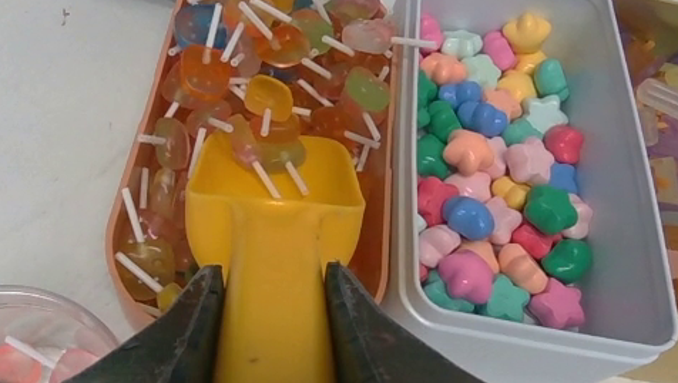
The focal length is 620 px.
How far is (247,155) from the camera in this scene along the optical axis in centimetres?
18.9

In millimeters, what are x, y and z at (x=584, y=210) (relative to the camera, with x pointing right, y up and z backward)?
(110, -9, -287)

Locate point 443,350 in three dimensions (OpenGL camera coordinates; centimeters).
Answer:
(3.8, -5.9, -22.9)

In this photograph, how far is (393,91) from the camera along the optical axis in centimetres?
26.6

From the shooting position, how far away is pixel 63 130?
0.272 metres

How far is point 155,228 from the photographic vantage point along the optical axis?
0.223m

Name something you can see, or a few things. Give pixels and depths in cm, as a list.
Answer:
- white bin [532, 350]: 21.8 cm
- orange-yellow scoop [275, 215]: 15.1 cm
- orange tray [120, 232]: 21.0 cm
- candies [489, 172]: 29.9 cm

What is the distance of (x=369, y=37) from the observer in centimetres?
26.9

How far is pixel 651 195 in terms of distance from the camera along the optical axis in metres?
0.250

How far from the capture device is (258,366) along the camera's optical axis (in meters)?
0.105

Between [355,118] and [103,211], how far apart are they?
4.51 inches

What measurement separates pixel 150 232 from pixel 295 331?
124mm

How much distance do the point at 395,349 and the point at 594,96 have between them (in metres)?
0.250

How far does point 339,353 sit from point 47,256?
0.184 metres

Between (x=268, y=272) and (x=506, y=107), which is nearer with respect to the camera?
(x=268, y=272)

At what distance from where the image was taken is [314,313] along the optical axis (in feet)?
0.391

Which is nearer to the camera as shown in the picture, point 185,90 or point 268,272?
point 268,272

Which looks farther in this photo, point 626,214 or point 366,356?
point 626,214
